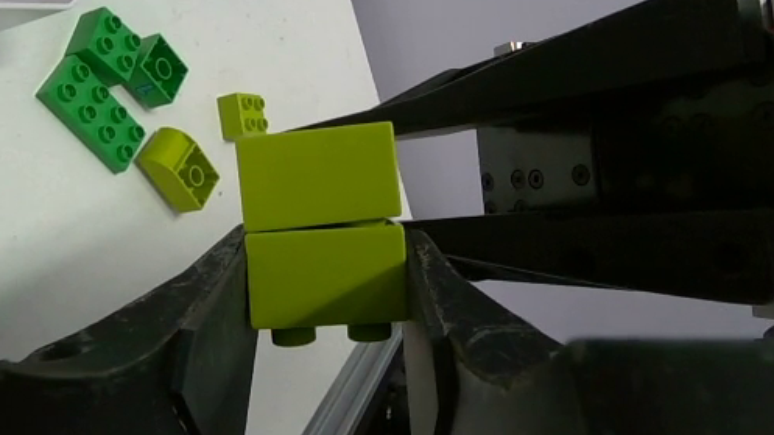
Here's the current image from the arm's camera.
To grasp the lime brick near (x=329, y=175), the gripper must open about 2 cm.
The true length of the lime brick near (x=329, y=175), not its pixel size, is 3 cm.
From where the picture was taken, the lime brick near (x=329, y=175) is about 12 cm away.
